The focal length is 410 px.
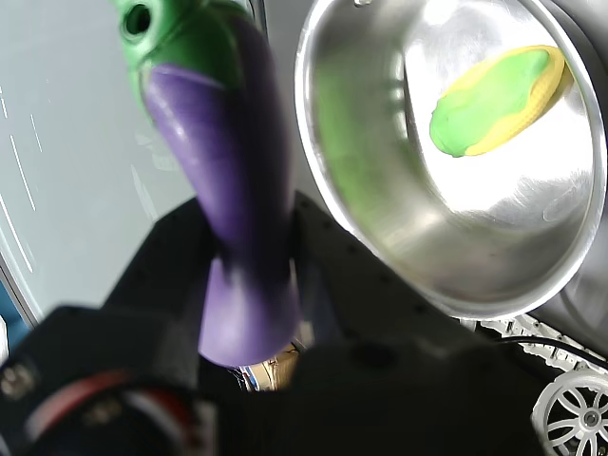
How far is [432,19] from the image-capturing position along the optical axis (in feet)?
0.836

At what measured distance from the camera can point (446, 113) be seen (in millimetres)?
250

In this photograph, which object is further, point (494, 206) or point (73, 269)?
point (73, 269)

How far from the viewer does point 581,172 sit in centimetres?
21.1

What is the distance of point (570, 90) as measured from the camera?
0.640 ft

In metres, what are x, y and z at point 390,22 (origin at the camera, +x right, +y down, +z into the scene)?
(0.070, -0.152, 0.260)

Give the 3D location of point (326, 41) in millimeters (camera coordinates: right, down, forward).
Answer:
(22, -129, 254)

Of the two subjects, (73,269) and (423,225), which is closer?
(423,225)

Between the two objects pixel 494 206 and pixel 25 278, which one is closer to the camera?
pixel 494 206

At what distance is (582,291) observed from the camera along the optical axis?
0.237m

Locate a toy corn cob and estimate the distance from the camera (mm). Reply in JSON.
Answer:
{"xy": [494, 100], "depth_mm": 214}

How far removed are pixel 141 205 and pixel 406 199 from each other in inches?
13.72

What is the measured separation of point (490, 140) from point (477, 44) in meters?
0.078

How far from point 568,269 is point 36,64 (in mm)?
518

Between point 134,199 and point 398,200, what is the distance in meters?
0.345

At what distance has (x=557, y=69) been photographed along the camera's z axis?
178mm

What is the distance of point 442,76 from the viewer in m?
0.278

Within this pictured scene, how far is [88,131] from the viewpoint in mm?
437
